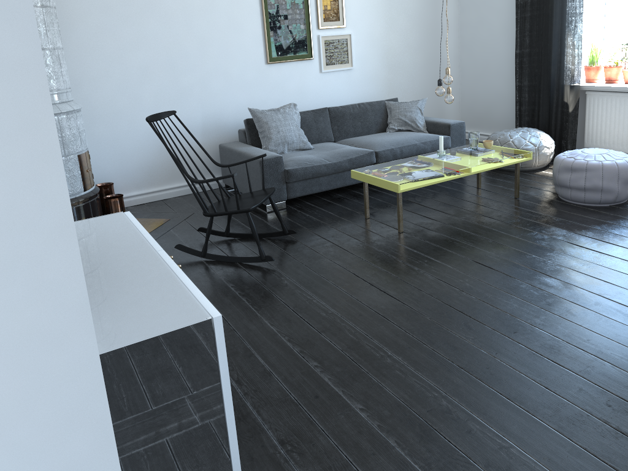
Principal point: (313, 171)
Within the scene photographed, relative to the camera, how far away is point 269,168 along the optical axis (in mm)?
4601

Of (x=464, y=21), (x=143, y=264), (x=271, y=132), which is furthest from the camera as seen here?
(x=143, y=264)

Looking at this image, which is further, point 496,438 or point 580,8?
point 580,8

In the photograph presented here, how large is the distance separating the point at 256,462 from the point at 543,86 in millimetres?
5134

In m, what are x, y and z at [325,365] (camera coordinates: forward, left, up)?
(2.44, -0.05, -0.88)

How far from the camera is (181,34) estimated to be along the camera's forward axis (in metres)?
5.18

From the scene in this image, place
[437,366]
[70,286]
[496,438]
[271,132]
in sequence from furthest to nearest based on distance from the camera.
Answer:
[271,132]
[437,366]
[496,438]
[70,286]

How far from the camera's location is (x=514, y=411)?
2.06 metres

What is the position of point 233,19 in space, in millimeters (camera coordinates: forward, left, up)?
(5417, 803, 1523)

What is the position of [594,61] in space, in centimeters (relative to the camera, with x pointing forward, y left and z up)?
(565, -293, 115)

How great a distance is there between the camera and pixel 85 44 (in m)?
4.78

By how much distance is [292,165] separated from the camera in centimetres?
475

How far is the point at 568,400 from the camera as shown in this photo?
2.10 metres

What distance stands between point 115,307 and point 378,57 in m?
5.66

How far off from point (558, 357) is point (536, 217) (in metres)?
1.89

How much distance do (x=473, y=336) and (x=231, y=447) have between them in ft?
4.71

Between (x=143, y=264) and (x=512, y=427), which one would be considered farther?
(x=143, y=264)

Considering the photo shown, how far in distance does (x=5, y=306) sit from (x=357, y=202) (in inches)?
169

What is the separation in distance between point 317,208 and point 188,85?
1.82 m

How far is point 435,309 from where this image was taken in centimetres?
286

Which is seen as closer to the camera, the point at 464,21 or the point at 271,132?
the point at 271,132

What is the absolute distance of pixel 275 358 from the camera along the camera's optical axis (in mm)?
2524

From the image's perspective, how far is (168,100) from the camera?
5.23 meters
